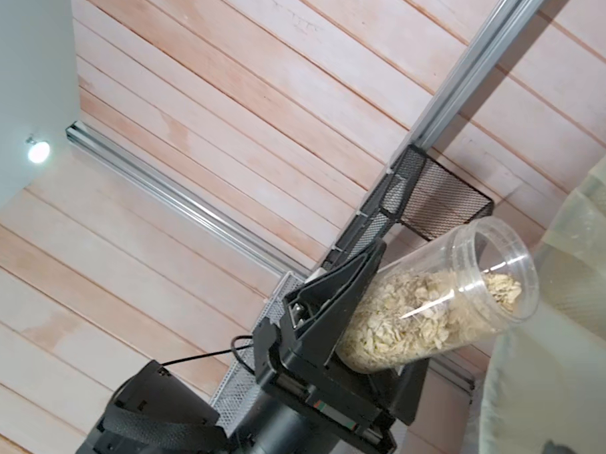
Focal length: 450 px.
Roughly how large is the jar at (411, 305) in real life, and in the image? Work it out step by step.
Actual size: about 10.8 cm
Endpoints: (345, 331), (531, 259)
Apparent size = sqrt((531 - 345)^2 + (331 - 259)^2) = 199 px
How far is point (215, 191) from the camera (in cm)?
87.0
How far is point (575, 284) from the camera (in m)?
0.306
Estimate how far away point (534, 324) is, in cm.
30.5
